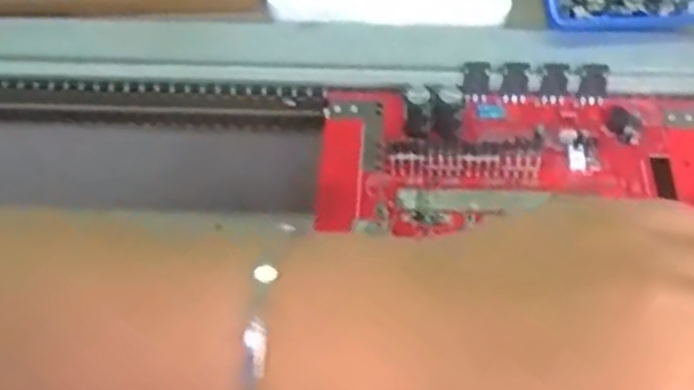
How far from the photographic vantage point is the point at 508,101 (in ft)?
1.57

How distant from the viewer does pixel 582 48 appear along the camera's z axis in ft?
1.57

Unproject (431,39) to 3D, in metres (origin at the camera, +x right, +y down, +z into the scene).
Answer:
(0.054, -0.099, 0.499)

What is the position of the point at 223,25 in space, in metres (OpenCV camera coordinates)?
(-0.078, -0.110, 0.515)

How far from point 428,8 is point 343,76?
12.8cm

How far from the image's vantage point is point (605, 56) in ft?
1.56

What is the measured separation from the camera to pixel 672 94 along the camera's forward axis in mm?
473

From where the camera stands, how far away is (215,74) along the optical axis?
0.50 meters

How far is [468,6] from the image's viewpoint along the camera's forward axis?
581mm

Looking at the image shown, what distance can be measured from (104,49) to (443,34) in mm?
216

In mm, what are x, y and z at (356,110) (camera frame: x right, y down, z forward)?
(6, -52, 481)

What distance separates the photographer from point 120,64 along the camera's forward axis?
1.658 feet

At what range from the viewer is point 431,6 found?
58.3cm

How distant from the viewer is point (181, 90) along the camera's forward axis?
50.4 cm
